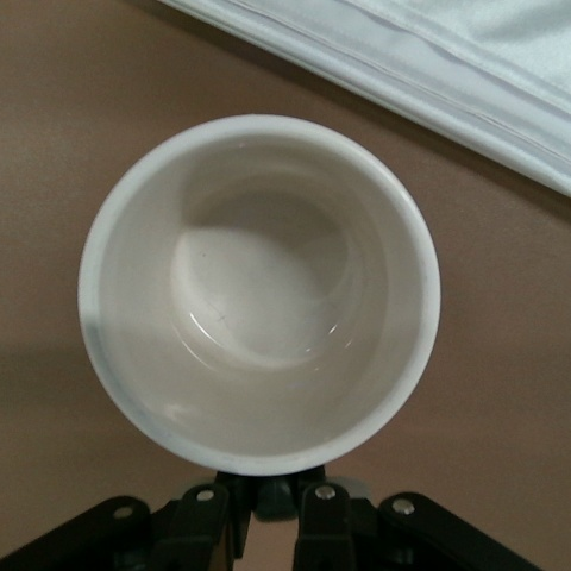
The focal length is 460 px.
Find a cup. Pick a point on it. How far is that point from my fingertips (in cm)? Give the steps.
Where the fingertips would meet: at (277, 455), depth ≈ 16.4 cm
Cup: at (261, 274), depth ≈ 20.1 cm
Forward = object depth - fingertip depth = 20.1 - 16.4 = 3.7 cm
Right of the fingertips ≈ -0.9 cm
Down from the fingertips ≈ -6.5 cm
Distance = sqrt(forward^2 + right^2 + down^2) = sqrt(3.7^2 + (-0.9)^2 + (-6.5)^2) = 7.5 cm
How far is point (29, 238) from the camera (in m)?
0.225
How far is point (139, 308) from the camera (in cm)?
15.8
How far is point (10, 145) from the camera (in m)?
0.224
